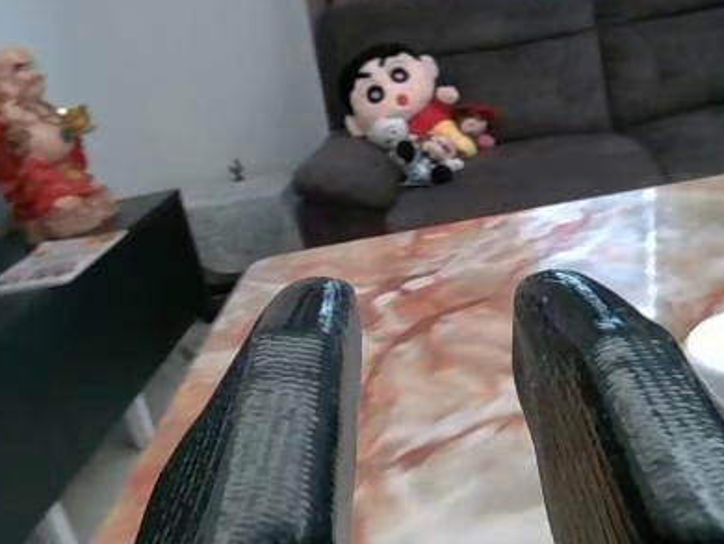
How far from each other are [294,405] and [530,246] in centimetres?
60.3

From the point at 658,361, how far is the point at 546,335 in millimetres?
15

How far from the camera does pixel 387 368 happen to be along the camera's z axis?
50.1 cm

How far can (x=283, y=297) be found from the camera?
8.9 centimetres

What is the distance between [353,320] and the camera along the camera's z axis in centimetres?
9.3

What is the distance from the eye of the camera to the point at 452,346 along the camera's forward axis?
50.9cm

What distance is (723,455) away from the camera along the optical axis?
0.195ft

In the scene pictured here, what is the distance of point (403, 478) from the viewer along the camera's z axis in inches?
15.30

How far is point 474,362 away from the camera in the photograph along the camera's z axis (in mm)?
481

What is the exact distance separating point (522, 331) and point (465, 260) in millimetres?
554

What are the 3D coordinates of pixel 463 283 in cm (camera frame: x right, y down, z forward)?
(8.0, 0.9, 60.1)

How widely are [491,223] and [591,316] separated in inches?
25.74

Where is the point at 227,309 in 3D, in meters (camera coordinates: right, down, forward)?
(-0.118, 0.032, 0.662)

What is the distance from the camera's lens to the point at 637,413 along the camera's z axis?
64 millimetres

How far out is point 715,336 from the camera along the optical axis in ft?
0.632

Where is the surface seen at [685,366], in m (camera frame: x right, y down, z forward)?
(0.030, 0.009, 0.069)
